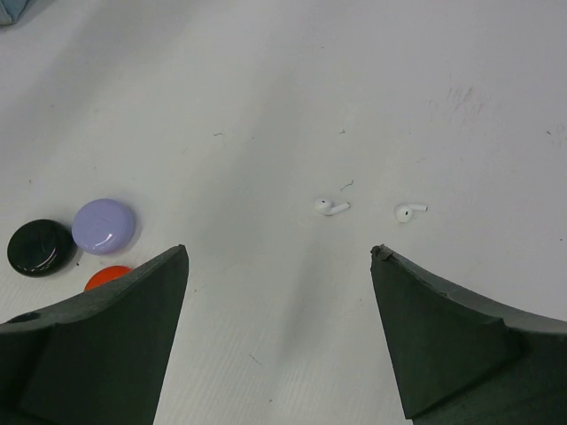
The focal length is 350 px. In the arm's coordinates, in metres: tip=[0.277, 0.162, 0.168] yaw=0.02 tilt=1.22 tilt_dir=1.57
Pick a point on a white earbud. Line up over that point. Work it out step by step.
White earbud: at (323, 205)
Where the gripper would land: (269, 292)
Gap right in the image ≈ 0.049 m
Gap up in the image ≈ 0.077 m
Image right, in the arm's axes = (cos(yaw), sin(yaw)) = (cos(0.02), sin(0.02)) = (1.000, 0.020)
Image up, in the arm's axes = (-sin(yaw), cos(yaw)) = (-0.020, 1.000)
Move = gap right × image right + gap up × image up = 0.049 × (1.000, 0.020) + 0.077 × (-0.020, 1.000) = (0.047, 0.078) m
New position = tip + move = (0.277, 0.162) + (0.047, 0.078) = (0.324, 0.240) m
Length of the move = √(0.047² + 0.078²) = 0.091 m
Lined up already (within 0.02 m)? 0.091 ≥ 0.02, so no
